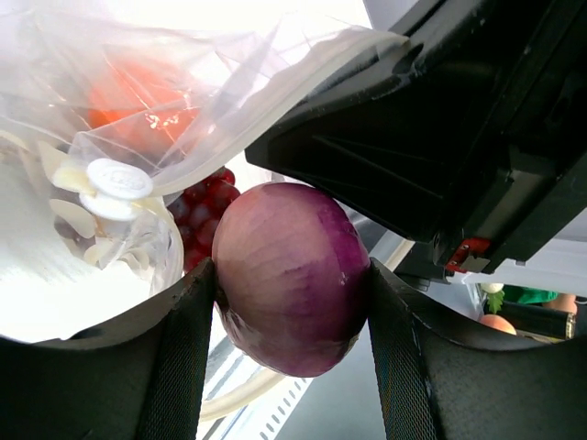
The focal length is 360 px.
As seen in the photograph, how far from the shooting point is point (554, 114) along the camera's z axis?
0.280ft

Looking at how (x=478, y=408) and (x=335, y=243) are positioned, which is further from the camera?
(x=335, y=243)

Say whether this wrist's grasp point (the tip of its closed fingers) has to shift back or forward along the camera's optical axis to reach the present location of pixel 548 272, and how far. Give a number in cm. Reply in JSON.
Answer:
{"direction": "forward", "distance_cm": 17.7}

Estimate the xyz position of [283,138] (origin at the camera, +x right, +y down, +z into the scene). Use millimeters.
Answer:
(-4, -29, 132)

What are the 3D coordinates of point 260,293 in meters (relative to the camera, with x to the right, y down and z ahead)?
(-0.011, 0.025, 0.117)

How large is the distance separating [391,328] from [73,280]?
0.274 m

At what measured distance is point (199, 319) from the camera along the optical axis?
8.6 cm

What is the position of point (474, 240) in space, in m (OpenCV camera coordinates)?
(0.056, 0.007, 0.110)

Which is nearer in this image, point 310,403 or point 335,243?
point 335,243

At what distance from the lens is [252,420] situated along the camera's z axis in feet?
1.289

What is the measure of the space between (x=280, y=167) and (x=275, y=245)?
0.038 metres

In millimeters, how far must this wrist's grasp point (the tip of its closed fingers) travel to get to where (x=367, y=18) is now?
536

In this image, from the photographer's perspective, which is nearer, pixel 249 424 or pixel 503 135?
pixel 503 135

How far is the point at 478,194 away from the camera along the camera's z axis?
10.2cm

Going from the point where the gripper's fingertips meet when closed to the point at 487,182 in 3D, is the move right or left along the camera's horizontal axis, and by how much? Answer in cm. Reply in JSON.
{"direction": "right", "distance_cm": 5.5}

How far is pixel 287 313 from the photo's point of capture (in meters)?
0.114

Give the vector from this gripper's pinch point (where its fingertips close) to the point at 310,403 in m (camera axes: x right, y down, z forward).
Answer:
(0.024, 0.222, 0.305)

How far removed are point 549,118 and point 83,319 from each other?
315mm

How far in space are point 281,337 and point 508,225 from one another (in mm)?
77

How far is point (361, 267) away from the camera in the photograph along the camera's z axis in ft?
0.410

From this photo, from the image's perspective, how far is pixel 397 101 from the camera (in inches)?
4.19

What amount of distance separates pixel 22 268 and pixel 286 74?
0.251 meters

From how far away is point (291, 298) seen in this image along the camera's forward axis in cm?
11.4

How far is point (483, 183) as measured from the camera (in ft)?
0.328

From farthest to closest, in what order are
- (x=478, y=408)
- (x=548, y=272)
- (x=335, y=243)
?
(x=548, y=272)
(x=335, y=243)
(x=478, y=408)

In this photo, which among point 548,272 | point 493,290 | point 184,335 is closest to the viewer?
point 184,335

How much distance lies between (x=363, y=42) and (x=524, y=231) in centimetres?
7.0
